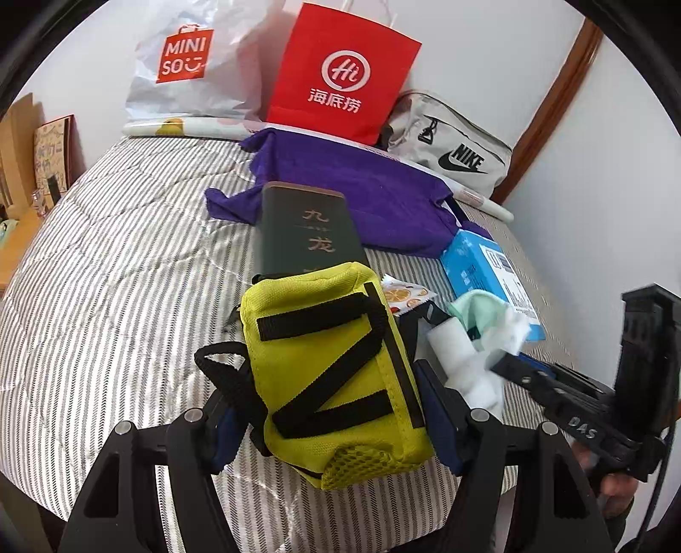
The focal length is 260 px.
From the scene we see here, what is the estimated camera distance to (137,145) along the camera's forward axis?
0.908 feet

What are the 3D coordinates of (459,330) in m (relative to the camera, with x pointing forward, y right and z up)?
(0.183, 0.094, -0.027)

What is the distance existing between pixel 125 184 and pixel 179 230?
135 mm

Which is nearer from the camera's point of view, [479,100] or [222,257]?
[222,257]

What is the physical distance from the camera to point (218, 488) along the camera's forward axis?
0.387 ft

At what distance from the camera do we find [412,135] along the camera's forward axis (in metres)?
0.45

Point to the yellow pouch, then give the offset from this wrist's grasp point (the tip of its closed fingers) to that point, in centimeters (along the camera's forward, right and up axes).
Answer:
[336, 374], offset (-3.5, 0.0, 0.5)

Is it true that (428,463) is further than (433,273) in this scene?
No

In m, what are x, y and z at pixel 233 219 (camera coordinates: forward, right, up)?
(0.248, -0.106, 0.078)

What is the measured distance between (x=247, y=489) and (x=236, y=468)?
16mm

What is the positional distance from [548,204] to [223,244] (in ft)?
2.70

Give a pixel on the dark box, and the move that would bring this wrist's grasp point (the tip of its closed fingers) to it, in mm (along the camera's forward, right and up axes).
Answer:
[307,230], offset (50, -20, 81)

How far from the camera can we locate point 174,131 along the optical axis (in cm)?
29.9

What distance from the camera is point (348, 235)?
0.637 ft

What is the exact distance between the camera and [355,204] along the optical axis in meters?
0.33

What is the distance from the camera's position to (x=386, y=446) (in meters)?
0.09

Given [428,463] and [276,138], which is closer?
[428,463]

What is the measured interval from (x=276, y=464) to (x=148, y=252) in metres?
0.21

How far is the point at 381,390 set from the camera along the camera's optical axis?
0.313ft
